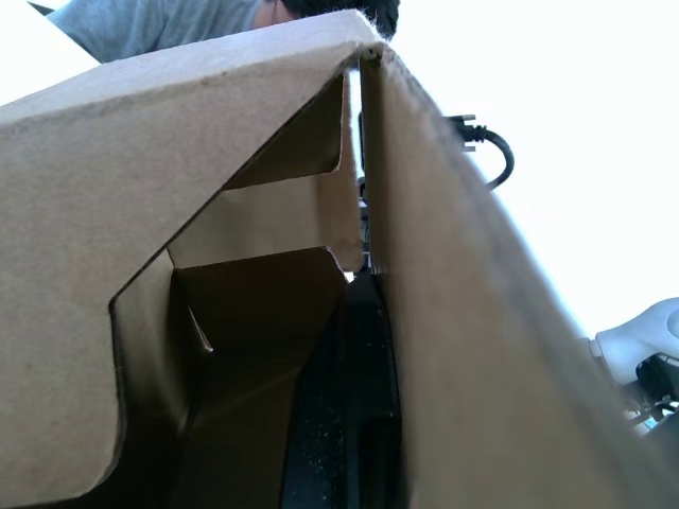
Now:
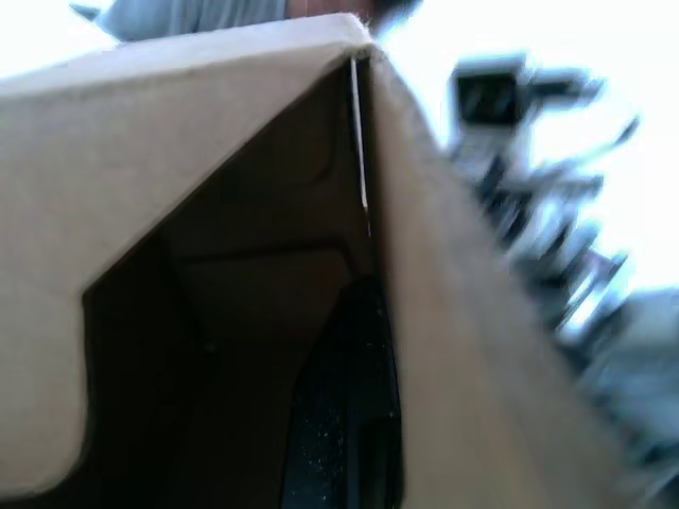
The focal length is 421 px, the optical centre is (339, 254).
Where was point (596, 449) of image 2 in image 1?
on the gripper
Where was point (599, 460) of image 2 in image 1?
on the gripper
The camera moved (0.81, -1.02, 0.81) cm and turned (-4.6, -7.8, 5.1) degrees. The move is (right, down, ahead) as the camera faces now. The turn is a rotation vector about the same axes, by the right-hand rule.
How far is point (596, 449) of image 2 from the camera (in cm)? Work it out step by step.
Same point in image 1: it moves with the camera, so can't triangulate
Depth: about 5.1 cm
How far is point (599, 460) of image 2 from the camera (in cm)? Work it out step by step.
Same point in image 1: it moves with the camera, so can't triangulate
Depth: about 5.3 cm
